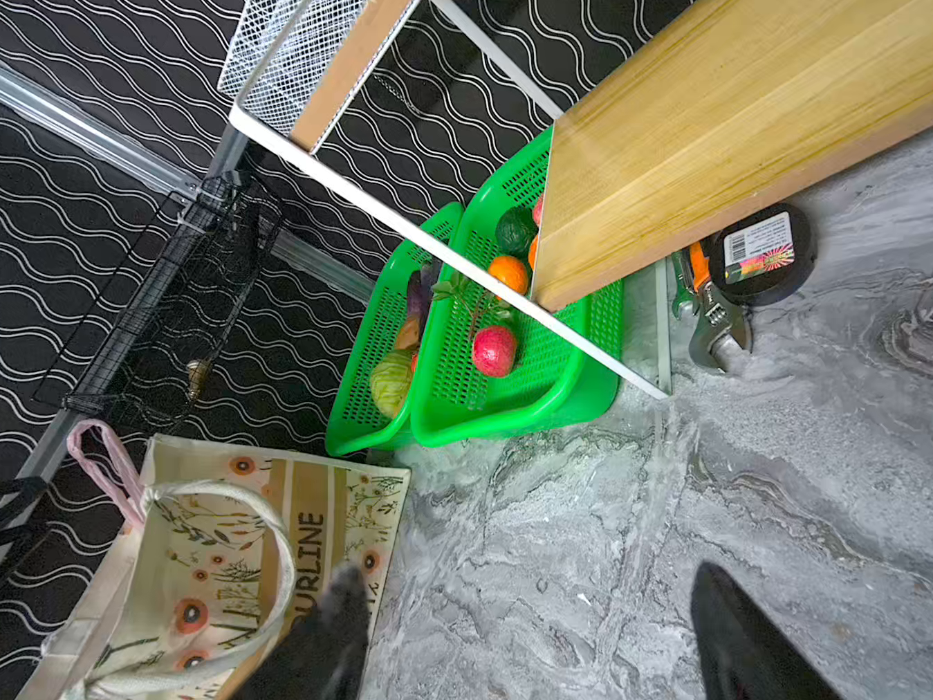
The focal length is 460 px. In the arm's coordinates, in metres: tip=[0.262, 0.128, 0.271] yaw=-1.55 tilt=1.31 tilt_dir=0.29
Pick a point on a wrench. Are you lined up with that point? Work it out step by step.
Wrench: pixel (718, 327)
Where the gripper would land if it went straight down: (898, 692)
Gap right in the image ≈ -0.018 m
Gap up in the image ≈ 0.230 m
Image right, in the arm's axes = (cos(yaw), sin(yaw)) = (cos(-1.55), sin(-1.55)) = (0.021, -1.000)
Image up, in the arm's axes = (-sin(yaw), cos(yaw)) = (1.000, 0.021)
Move = gap right · image right + gap up · image up = -0.018 · (0.021, -1.000) + 0.230 · (1.000, 0.021) = (0.230, 0.023) m
Target = tip + move = (0.262, 0.128) + (0.230, 0.023) = (0.492, 0.151) m
Distance to move = √(0.230² + 0.023²) = 0.231 m
Lined up (within 0.02 m)? 0.231 ≥ 0.02, so no
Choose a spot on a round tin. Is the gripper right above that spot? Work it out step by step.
Round tin: pixel (761, 252)
Where the gripper would land if it went straight down: (898, 692)
Gap right in the image ≈ 0.036 m (measured in the arm's xy plane; from this camera angle, the point appears left of the landing spot)
Gap up in the image ≈ 0.264 m
Image right, in the arm's axes = (cos(yaw), sin(yaw)) = (cos(-1.55), sin(-1.55)) = (0.021, -1.000)
Image up, in the arm's axes = (-sin(yaw), cos(yaw)) = (1.000, 0.021)
Move = gap right · image right + gap up · image up = 0.036 · (0.021, -1.000) + 0.264 · (1.000, 0.021) = (0.265, -0.030) m
Target = tip + move = (0.262, 0.128) + (0.265, -0.030) = (0.527, 0.098) m
Distance to move = √(0.265² + (-0.030)²) = 0.267 m
Lined up (within 0.02 m)? 0.267 ≥ 0.02, so no
